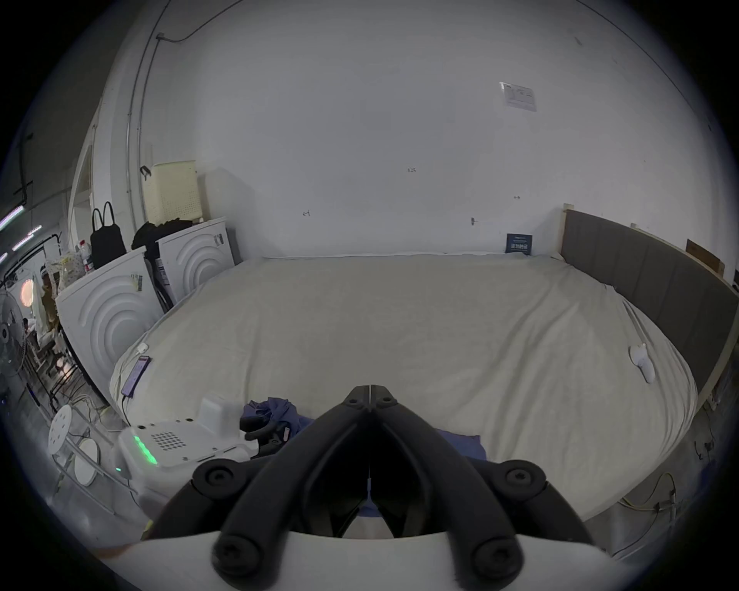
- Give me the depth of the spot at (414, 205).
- 113.9cm
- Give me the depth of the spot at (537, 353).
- 40.5cm
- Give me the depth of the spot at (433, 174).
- 104.0cm
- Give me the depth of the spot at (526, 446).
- 23.9cm
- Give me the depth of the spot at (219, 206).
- 134.7cm
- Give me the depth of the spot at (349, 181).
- 113.9cm
